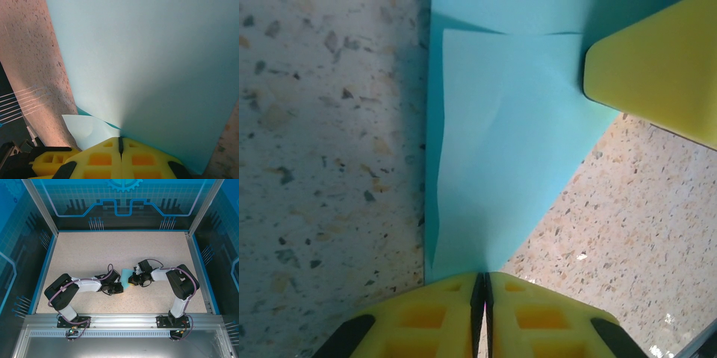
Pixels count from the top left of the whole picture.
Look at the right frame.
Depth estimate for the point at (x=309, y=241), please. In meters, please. 0.063 m
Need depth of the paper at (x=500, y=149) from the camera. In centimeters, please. 8.1 cm
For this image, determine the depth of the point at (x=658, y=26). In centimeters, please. 6.8 cm
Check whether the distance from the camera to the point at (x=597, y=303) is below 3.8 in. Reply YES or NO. NO
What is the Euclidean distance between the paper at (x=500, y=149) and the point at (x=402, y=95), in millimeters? 30 mm
